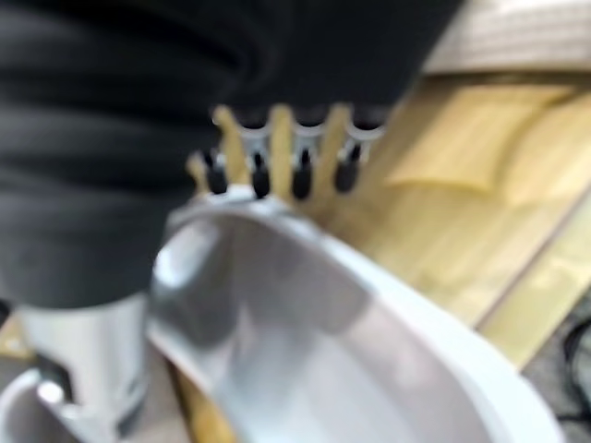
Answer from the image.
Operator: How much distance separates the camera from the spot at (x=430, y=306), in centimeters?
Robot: Approximately 10.7 cm.
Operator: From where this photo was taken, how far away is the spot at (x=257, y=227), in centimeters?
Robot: Approximately 16.7 cm.
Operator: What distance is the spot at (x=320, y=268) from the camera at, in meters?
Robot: Approximately 0.142 m.
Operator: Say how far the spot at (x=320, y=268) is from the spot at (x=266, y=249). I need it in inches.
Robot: Approximately 1.5 in.
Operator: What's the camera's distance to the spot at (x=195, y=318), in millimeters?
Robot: Approximately 184 mm.
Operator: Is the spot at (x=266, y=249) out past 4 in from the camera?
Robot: Yes.
